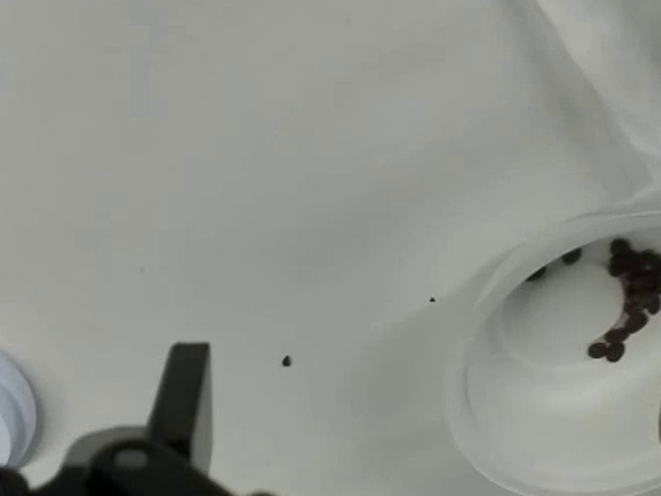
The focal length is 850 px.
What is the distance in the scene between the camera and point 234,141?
35.2 centimetres

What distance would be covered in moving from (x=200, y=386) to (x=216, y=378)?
282 mm

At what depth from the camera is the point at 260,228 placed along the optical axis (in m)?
0.374

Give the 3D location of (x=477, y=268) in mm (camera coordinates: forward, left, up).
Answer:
(400, -68, -10)

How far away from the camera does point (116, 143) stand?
346 mm

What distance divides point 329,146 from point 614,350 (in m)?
0.185

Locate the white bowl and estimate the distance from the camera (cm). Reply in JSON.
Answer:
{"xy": [580, 441], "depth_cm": 42.4}

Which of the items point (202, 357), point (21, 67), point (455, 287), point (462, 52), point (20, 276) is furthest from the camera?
point (455, 287)

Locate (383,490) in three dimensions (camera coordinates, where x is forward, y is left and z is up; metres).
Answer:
(0.468, -0.029, -0.134)

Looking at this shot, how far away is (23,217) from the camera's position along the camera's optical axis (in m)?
0.357

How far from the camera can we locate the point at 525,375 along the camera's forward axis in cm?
43.0

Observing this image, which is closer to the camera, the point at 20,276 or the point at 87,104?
the point at 87,104

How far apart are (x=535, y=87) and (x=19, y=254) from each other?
0.762 ft

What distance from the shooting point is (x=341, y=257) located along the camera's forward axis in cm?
38.7

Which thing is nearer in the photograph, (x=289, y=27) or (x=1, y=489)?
(x=1, y=489)

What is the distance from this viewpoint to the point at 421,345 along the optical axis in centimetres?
41.9

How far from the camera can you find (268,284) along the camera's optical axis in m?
0.389

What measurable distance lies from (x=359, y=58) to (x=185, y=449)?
0.244 metres
